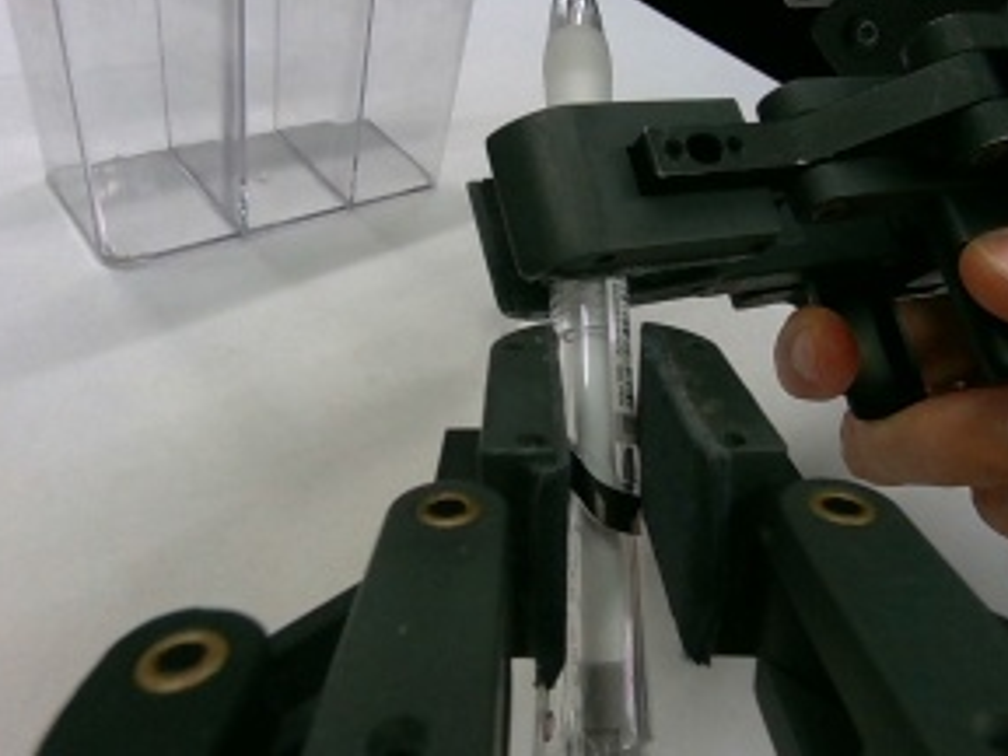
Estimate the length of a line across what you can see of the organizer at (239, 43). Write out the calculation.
True size ~ 13.1 cm
Edges: (29, 91), (453, 91)
Apparent size = 453 - 29 = 424 px
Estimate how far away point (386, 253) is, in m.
0.27
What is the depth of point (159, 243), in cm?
23.4
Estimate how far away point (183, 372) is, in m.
0.21
